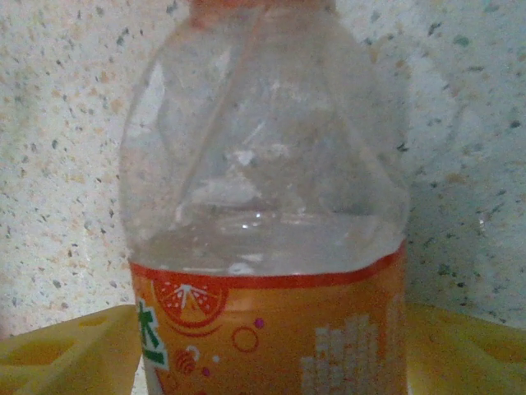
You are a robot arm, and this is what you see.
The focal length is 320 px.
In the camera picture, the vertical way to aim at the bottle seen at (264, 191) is up.
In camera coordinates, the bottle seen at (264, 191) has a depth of 3.4 inches.
